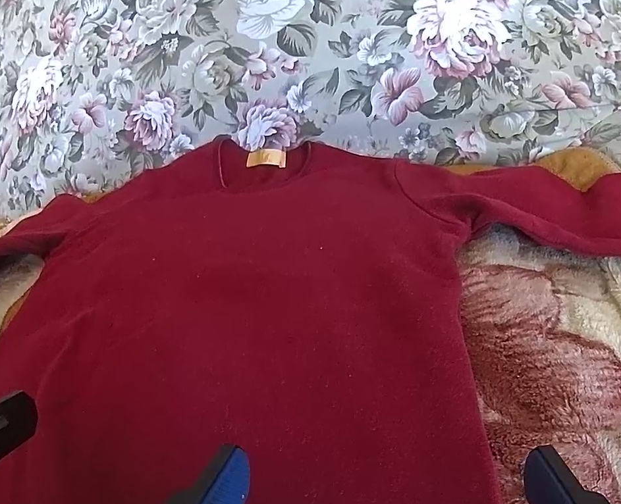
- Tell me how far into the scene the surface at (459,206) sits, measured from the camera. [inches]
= 11.6
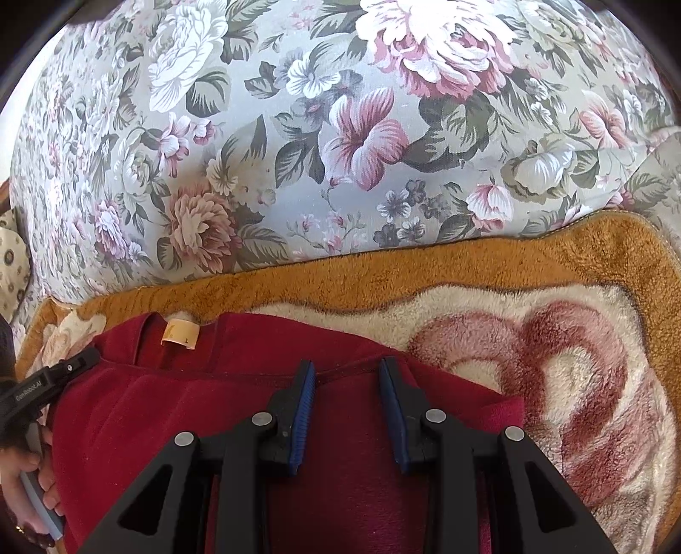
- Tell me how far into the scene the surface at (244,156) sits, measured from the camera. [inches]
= 6.4
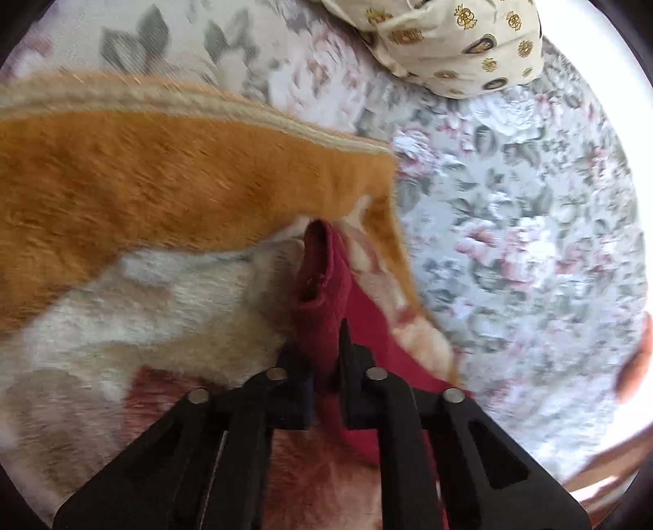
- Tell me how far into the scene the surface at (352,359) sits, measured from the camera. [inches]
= 3.4
